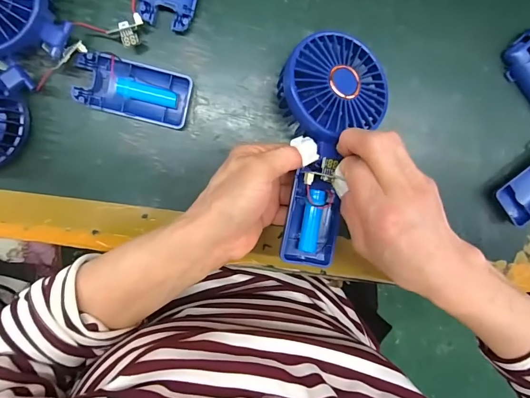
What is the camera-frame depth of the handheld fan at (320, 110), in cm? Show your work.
Opposite edges: (329, 31), (329, 265)
Physical span parallel to the image plane ≈ 18.4 cm
Span in the image = 265 − 31 = 234 px
Focal length ≈ 370 px
Distance = focal length × physical span / span in the image = 370 × 18.4 / 234 = 29.1 cm
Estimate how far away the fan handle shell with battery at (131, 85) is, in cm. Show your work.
Opposite edges: (75, 65), (190, 98)
Physical span parallel to the image plane ≈ 10.2 cm
Span in the image = √((190 − 75)² + (98 − 65)²) = 120 px
Distance = focal length × physical span / span in the image = 370 × 10.2 / 120 = 31.4 cm
